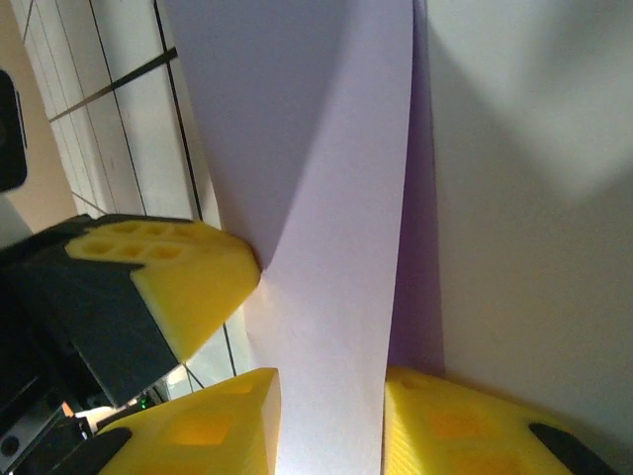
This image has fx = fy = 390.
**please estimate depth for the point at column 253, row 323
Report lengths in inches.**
6.4 in.

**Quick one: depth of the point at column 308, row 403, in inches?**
5.6 in.

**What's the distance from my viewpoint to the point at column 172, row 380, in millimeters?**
357 mm.

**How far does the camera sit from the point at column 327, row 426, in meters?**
0.136 m.

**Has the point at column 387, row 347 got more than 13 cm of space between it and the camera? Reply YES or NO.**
NO.

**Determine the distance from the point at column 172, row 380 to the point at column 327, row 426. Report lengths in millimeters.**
267 mm.

